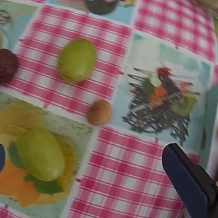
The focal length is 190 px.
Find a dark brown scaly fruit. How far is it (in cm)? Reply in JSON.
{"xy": [0, 68], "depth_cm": 18.1}
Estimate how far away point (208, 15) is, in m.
0.243
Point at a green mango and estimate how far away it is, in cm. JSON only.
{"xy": [42, 159], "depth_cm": 14.8}
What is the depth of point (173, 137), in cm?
18.5
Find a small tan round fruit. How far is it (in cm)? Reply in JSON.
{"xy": [99, 113], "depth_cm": 17.6}
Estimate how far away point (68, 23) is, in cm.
22.8
